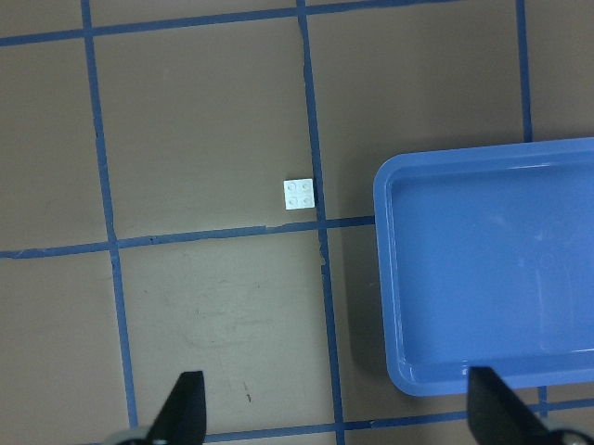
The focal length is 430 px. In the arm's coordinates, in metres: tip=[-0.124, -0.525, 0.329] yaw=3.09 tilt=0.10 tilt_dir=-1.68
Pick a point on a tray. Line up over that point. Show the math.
Tray: pixel (485, 227)
Where the gripper would land: (311, 270)
Gap right in the picture ≈ 0.200 m
Gap up in the picture ≈ 0.045 m
Picture right, in the arm's axes = (cos(yaw), sin(yaw)) = (cos(3.09), sin(3.09)) = (-0.999, 0.052)
Picture up, in the arm's axes = (-sin(yaw), cos(yaw)) = (-0.052, -0.999)
Move = gap right * picture right + gap up * picture up = 0.200 * (-0.999, 0.052) + 0.045 * (-0.052, -0.999) = (-0.202, -0.035) m
Goal = tip + move = (-0.124, -0.525) + (-0.202, -0.035) = (-0.326, -0.560) m
Distance to move = sqrt((-0.202)^2 + (-0.035)^2) = 0.205 m
Lined up before the move (within 0.02 m)? 0.205 >= 0.02, so no
